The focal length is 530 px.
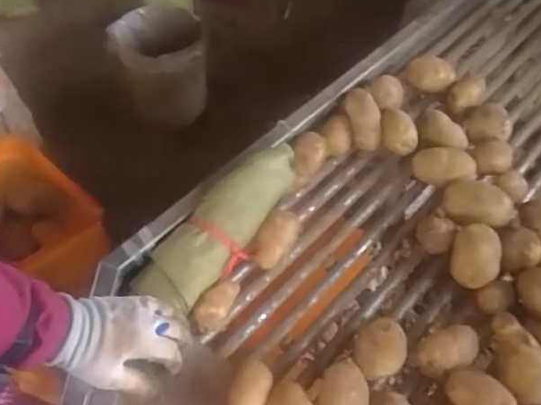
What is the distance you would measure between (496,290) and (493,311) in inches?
1.12

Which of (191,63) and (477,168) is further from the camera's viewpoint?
(191,63)

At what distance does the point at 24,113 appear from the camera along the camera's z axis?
121.3cm

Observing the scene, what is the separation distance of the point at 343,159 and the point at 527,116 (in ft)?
1.11

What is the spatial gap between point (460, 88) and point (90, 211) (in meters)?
0.70

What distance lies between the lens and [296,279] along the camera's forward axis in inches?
27.57

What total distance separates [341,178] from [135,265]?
32.3cm

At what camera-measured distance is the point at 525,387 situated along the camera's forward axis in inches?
22.78

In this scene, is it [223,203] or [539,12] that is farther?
[539,12]

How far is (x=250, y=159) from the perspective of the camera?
705mm

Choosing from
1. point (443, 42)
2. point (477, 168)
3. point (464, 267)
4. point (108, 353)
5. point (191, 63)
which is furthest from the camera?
point (191, 63)

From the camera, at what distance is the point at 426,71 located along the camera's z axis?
86.4 cm

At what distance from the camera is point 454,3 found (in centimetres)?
100.6

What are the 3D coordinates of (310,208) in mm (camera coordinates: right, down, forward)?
(58, 8, 767)

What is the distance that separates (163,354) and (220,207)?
0.20 m

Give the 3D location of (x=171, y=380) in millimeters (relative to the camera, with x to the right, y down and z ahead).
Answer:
(-114, 204, 622)

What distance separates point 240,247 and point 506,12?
0.77 metres

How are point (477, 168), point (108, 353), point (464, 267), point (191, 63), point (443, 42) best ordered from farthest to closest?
point (191, 63) → point (443, 42) → point (477, 168) → point (464, 267) → point (108, 353)

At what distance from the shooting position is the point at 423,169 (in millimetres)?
761

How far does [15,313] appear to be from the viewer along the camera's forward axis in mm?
468

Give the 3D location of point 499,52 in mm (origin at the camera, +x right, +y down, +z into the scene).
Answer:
(435, -286, 991)

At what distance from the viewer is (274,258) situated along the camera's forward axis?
68.3 centimetres

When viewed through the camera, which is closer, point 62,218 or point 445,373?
point 445,373
